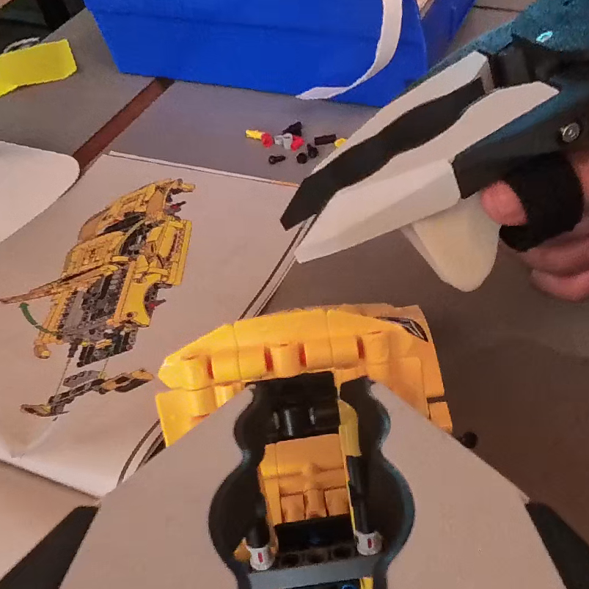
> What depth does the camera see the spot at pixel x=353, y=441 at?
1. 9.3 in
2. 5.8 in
2
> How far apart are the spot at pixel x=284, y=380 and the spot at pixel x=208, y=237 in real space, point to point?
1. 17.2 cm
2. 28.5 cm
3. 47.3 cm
2
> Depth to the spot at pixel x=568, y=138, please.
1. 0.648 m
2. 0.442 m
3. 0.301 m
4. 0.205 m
4
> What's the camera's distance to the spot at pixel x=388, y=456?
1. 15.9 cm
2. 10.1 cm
2
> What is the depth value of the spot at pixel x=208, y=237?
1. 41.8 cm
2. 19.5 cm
1
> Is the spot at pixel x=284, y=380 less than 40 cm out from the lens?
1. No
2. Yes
2
